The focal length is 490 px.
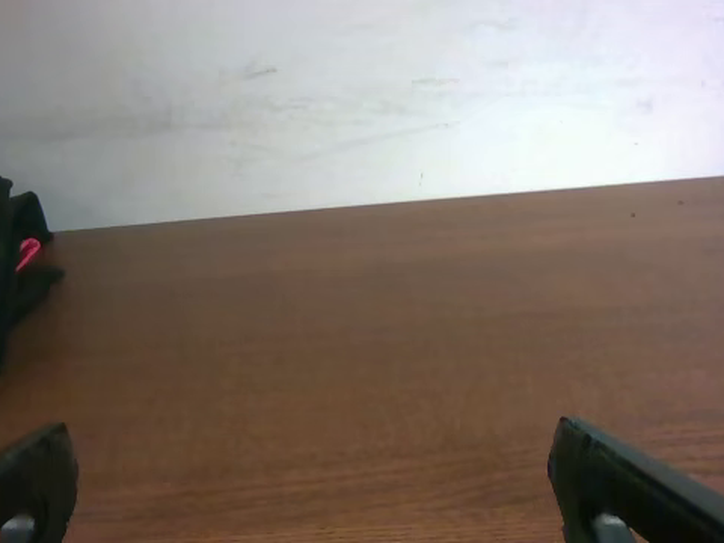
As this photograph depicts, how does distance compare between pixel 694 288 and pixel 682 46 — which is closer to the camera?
pixel 694 288

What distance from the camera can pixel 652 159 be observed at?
645 mm

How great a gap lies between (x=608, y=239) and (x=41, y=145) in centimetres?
65.2

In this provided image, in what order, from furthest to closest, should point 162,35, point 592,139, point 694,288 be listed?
point 592,139
point 162,35
point 694,288

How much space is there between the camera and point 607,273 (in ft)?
1.557

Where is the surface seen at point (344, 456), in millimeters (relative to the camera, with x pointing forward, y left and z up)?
(299, 11, -113)

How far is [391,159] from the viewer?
60.9cm

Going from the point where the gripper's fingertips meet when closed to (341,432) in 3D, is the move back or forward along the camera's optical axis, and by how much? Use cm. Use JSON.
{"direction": "forward", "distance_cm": 22.1}

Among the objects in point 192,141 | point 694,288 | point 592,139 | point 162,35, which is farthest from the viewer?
point 592,139

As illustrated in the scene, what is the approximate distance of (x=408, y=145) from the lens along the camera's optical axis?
603mm

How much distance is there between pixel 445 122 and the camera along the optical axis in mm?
594

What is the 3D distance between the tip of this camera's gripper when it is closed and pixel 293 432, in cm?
23.4

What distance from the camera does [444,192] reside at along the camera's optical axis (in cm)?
63.8

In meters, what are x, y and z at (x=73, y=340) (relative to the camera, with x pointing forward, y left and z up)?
(0.405, 0.252, -0.060)

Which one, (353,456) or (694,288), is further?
(694,288)

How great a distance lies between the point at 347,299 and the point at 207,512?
225mm

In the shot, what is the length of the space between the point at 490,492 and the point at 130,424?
0.769 ft

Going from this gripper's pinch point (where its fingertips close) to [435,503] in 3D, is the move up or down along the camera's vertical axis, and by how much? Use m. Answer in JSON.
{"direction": "down", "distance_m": 0.093}

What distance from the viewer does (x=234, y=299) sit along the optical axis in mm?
454

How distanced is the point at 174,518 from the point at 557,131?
576mm

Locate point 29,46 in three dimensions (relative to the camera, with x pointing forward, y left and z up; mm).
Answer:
(502, 364, 247)

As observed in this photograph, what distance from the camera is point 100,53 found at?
514mm

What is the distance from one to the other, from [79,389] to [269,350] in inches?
5.76

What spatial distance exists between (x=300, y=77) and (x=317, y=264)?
0.219m

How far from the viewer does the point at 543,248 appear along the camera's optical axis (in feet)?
1.710

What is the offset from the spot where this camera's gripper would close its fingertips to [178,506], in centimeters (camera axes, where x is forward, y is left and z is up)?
(17.4, 9.5, -10.0)

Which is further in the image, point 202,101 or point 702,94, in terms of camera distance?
point 702,94
